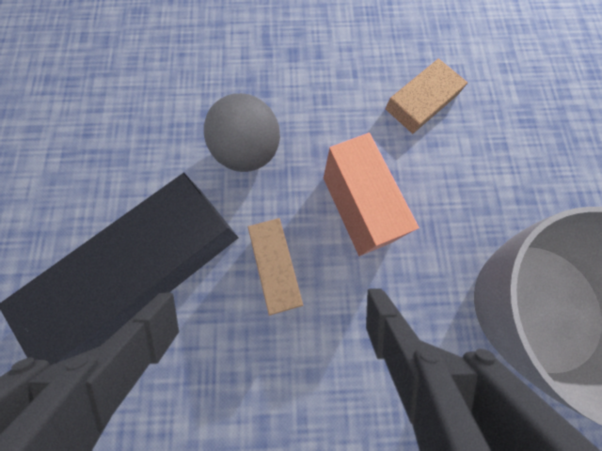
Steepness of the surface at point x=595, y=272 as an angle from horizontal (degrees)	69
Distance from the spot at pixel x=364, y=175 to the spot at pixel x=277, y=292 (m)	0.094
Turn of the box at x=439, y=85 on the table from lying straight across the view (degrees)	42
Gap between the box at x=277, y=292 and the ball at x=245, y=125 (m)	0.045
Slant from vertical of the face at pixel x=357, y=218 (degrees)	1
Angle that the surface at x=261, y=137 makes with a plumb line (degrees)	39
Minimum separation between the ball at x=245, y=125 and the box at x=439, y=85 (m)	0.100
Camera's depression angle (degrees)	76
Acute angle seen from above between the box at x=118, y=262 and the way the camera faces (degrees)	48
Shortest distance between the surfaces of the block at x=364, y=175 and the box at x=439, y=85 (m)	0.059
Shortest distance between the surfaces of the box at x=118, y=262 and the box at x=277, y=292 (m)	0.013
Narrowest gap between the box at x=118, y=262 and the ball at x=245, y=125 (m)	0.024
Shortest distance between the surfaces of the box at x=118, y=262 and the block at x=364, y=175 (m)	0.082
